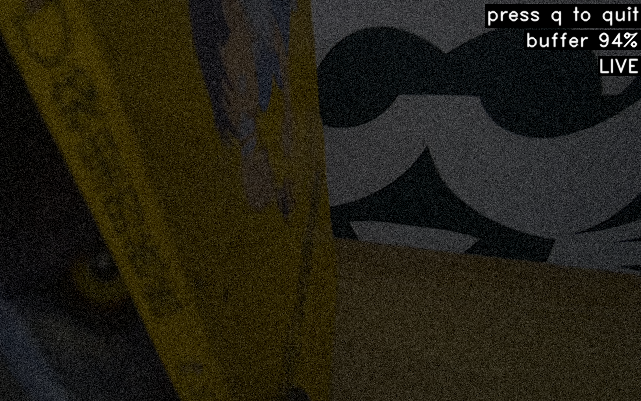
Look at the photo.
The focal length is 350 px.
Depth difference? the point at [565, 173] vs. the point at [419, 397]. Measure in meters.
0.165 m
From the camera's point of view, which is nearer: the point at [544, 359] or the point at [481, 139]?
the point at [544, 359]
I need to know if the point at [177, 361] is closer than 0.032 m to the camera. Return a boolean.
false
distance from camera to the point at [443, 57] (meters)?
0.305 m
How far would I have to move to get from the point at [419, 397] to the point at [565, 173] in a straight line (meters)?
0.246 m
